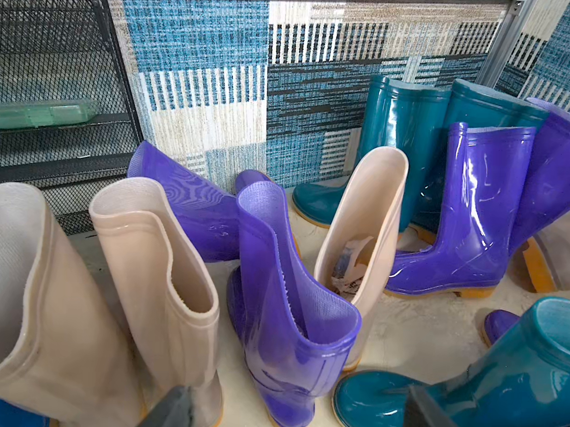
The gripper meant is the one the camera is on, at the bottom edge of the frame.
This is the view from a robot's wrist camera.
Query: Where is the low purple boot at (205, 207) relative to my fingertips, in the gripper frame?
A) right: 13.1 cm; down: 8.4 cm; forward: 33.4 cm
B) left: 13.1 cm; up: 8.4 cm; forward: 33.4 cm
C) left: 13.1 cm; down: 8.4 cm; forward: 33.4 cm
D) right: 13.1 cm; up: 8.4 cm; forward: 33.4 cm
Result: C) left: 13.1 cm; down: 8.4 cm; forward: 33.4 cm
